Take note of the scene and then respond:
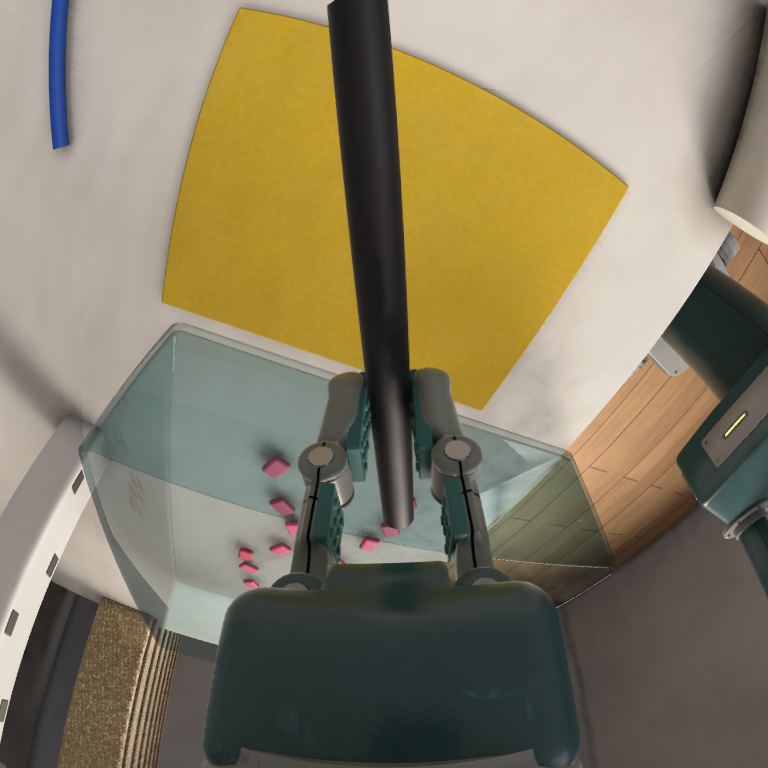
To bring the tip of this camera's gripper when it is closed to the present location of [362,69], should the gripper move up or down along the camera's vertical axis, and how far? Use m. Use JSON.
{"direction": "up", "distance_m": 0.074}

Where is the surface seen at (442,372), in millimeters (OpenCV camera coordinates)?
(18, -4, 120)

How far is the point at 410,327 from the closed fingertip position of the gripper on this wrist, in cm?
16.5

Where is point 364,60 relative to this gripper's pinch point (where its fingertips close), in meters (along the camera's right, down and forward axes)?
(-0.006, -0.076, -0.060)

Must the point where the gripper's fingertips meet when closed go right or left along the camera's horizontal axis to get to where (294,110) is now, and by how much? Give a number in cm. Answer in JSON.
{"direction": "left", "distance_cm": 5.5}

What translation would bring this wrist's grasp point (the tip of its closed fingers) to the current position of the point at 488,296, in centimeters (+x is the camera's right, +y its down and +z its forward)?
(7.2, -7.0, 14.1)

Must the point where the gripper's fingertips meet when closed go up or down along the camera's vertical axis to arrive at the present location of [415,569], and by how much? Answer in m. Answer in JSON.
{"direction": "down", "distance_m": 0.024}

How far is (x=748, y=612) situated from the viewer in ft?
4.00

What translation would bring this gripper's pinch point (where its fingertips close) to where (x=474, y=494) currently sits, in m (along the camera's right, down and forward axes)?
(0.019, 0.017, -0.034)

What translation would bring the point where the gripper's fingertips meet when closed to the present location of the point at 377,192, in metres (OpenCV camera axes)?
(-0.003, -0.051, -0.041)

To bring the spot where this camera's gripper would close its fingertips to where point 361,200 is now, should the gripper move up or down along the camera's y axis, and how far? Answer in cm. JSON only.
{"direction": "up", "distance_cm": 5.0}

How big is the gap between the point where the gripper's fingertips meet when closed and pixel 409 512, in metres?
0.06

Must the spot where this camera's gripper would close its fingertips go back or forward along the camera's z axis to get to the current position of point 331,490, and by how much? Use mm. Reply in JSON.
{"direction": "back", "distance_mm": 32}

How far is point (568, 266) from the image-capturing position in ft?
0.80

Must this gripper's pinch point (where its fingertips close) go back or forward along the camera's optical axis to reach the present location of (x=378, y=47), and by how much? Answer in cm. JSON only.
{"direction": "back", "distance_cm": 6.1}

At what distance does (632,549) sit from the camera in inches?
84.97

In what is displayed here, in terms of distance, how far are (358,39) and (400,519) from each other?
161mm

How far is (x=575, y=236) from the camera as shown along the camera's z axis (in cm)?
23.1
